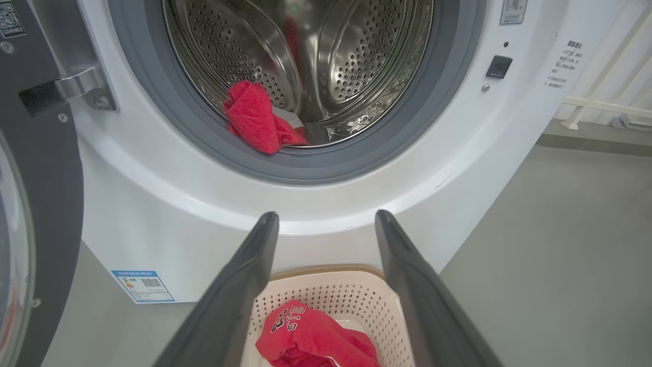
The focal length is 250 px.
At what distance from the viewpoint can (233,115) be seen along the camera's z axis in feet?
0.992

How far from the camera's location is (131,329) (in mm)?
417

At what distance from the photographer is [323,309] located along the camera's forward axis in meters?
0.495

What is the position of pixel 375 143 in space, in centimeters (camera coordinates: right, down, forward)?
(6.5, -7.1, 33.0)

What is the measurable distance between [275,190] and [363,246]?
17.3 cm

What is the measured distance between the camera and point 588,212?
0.980m

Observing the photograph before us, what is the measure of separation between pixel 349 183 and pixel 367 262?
0.541 feet

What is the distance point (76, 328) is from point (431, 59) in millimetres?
671

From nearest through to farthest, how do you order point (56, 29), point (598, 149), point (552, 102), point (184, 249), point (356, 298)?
point (56, 29), point (552, 102), point (184, 249), point (356, 298), point (598, 149)

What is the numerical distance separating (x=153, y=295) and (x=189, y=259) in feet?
0.444

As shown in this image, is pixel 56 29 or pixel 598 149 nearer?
pixel 56 29

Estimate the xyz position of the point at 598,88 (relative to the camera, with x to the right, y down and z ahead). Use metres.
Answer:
(1.379, -0.552, 1.182)

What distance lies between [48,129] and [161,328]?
0.388 metres

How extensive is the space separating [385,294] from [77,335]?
0.525 metres

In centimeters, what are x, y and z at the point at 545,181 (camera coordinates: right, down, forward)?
(98.6, -7.1, 109.3)

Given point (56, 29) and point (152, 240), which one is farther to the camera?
point (152, 240)

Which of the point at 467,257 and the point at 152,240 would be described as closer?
the point at 152,240

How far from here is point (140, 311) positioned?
43.9cm

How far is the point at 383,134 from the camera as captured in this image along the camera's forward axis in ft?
1.075

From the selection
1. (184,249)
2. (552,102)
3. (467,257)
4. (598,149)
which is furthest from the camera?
(598,149)

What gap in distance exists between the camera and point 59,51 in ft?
0.596

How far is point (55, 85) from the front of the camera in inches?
7.23

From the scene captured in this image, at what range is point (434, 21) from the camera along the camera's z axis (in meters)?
0.258
